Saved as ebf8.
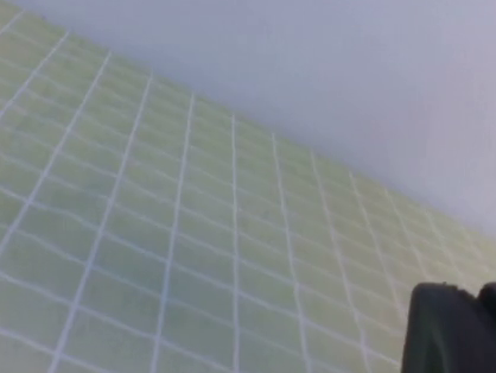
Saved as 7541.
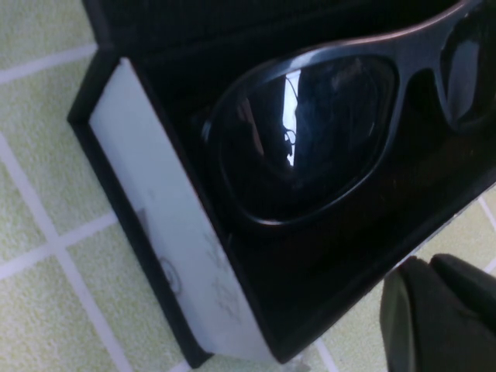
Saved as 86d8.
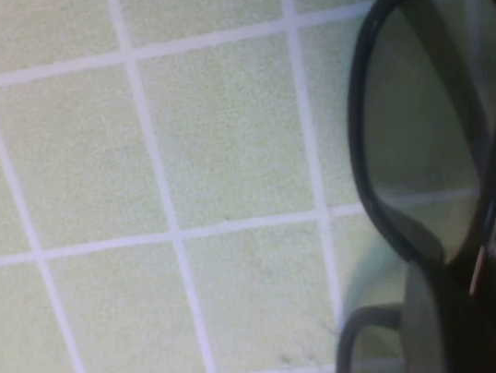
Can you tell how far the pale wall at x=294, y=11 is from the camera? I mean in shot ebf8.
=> Around 74.0cm
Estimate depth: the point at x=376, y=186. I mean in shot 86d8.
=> Around 15.1cm
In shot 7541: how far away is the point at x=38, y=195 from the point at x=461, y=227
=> Around 12.8cm
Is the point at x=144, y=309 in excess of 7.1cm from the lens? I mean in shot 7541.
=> Yes
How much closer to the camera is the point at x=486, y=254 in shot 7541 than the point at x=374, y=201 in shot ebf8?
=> 61.1cm
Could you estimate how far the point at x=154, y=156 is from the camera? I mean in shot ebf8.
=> Around 58.8cm
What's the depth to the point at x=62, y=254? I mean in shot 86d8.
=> Around 16.4cm
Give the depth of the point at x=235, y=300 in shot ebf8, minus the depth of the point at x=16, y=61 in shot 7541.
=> 34.5cm
